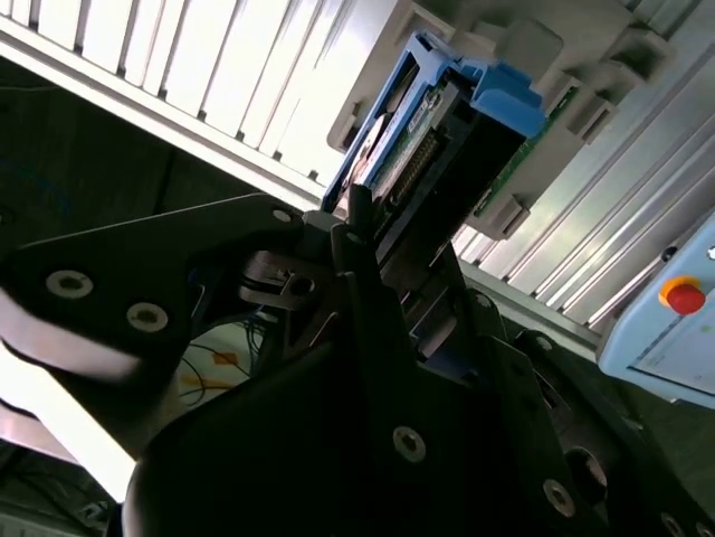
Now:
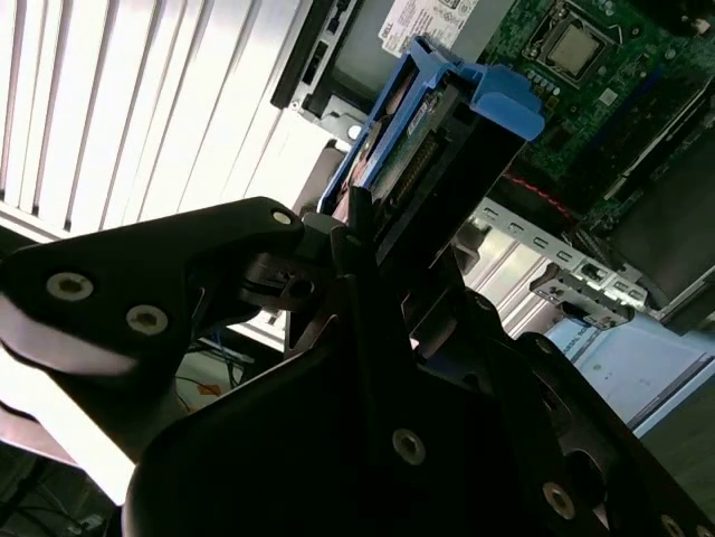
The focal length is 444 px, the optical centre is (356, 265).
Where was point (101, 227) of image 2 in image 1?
[124, 48]
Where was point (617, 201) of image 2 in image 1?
out of view
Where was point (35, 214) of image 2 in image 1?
[32, 29]
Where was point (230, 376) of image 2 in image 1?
[249, 344]
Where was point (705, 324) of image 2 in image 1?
out of view
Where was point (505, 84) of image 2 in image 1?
on the gripper
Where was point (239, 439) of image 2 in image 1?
on the gripper
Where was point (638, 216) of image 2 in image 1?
out of view
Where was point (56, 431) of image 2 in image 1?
on the gripper
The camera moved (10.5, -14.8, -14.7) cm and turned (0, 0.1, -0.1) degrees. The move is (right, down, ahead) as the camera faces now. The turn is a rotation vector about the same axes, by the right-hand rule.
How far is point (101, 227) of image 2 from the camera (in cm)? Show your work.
Match in image 1: (124, 48)
Lens distortion: small
Corrected for the turn = (124, 48) rotated by (0, -0.1, 0.1) degrees = (123, 47)
Disparity in y = 47 - 227 = -180 px
Pixels from centre = 47 - 265 = -218 px
Depth = (focal length · move down - pixels from centre · move ahead) / disparity = (444 · (-14.8) - (-218) · (-14.7)) / (-180) = (-6571.2 - 3204.6) / (-180) = -9775.8 / (-180) = 54.3 cm
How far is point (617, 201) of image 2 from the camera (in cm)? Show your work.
Match in image 1: out of view, so can't triangulate
Estimated depth ≈ 45.3 cm
